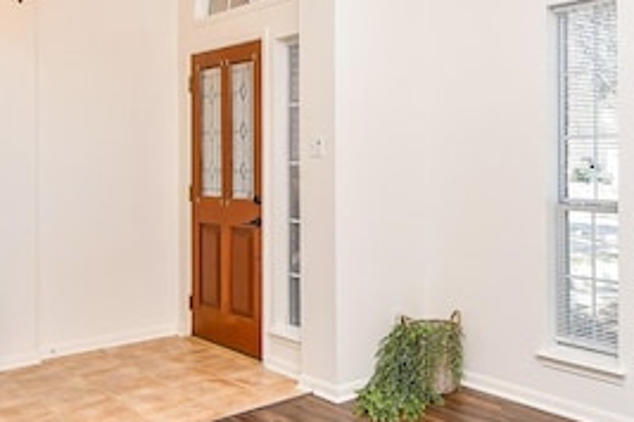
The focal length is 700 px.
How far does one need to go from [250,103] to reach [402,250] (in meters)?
1.57

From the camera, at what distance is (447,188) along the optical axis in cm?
433

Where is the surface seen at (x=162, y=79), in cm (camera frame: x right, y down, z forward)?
(-120, -107, 574)

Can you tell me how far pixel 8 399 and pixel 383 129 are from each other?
8.95 ft

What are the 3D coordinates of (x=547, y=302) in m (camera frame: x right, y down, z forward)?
(1.30, 0.51, 3.83)

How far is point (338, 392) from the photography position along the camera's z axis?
416cm

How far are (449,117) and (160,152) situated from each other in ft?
8.41

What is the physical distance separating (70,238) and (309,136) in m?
2.19

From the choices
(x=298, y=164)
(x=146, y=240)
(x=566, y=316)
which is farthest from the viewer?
(x=146, y=240)

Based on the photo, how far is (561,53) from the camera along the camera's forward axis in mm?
3715

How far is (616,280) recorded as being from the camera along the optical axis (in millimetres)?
3534

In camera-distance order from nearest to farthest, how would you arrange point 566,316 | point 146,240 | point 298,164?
point 566,316 → point 298,164 → point 146,240

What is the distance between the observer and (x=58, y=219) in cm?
537

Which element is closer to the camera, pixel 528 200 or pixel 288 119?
pixel 528 200

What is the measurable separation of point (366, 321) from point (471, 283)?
67 centimetres

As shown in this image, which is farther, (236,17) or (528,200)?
(236,17)

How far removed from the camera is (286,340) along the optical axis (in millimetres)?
4737

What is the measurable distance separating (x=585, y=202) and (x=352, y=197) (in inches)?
52.5

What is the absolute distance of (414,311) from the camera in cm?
446

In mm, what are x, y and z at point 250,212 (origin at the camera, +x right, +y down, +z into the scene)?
(-437, -7, 5034)

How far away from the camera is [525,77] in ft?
12.5

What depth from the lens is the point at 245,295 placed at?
16.7ft

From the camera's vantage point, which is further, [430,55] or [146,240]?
[146,240]
